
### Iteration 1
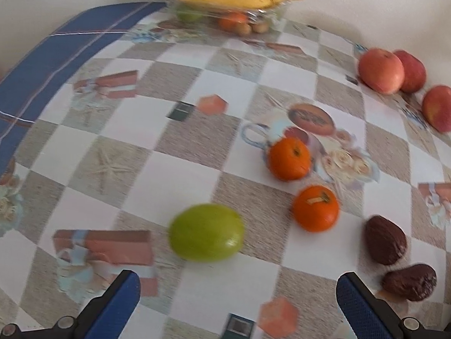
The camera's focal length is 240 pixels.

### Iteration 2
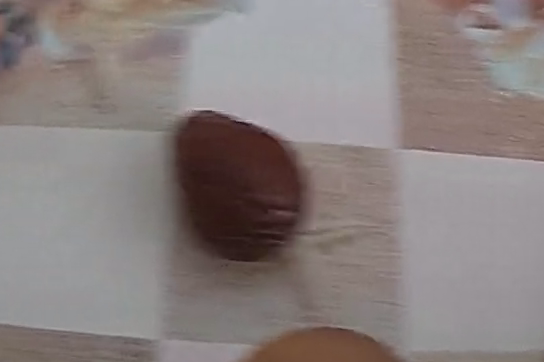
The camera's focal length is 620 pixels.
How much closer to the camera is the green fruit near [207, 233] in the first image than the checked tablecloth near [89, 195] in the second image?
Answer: 3.2 centimeters.
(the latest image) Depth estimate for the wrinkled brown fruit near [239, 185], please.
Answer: Approximately 14.6 centimeters.
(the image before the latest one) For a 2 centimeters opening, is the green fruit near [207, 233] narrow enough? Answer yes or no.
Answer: No.
